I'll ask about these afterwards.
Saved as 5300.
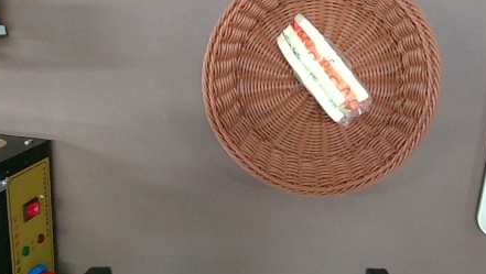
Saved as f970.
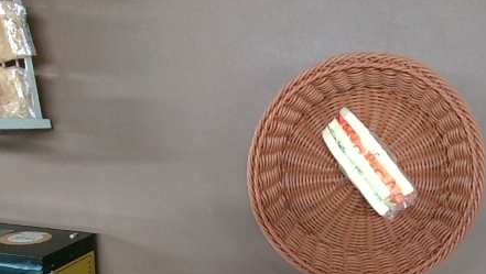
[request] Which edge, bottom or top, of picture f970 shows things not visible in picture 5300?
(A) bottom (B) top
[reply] (B)
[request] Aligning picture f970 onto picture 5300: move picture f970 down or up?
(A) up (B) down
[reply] (A)
